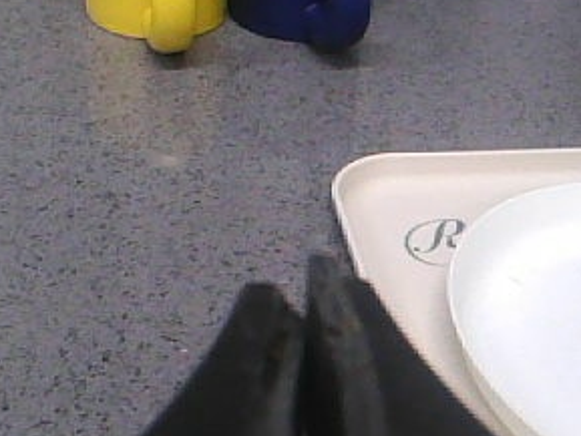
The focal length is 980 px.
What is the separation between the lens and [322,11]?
0.55 metres

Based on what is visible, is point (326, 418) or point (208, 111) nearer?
point (326, 418)

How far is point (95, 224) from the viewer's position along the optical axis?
426 mm

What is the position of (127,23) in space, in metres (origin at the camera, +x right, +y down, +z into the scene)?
(-0.096, -0.115, 0.574)

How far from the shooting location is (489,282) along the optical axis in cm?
40.3

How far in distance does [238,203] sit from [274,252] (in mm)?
38

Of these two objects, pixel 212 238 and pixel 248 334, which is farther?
pixel 212 238

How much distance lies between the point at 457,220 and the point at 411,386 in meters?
0.36

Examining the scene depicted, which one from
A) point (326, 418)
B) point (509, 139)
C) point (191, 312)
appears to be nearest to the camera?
point (326, 418)

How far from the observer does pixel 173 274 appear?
0.40m

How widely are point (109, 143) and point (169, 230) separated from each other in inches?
3.07

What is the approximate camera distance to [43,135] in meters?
0.48

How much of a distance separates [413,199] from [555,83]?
0.536 feet

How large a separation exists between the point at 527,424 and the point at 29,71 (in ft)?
1.10

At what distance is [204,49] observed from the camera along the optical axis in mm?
572

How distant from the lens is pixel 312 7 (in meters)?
0.57

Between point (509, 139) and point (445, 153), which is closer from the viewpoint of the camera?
point (445, 153)

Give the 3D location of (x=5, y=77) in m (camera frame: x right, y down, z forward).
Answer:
(-0.154, -0.076, 0.530)

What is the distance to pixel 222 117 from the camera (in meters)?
0.51

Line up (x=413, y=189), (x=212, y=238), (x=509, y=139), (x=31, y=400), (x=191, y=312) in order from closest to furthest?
1. (x=31, y=400)
2. (x=191, y=312)
3. (x=212, y=238)
4. (x=413, y=189)
5. (x=509, y=139)

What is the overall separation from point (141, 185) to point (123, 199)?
1.4 cm

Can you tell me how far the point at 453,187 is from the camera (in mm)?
465

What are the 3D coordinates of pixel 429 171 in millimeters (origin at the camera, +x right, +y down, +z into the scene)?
(66, -22, 468)
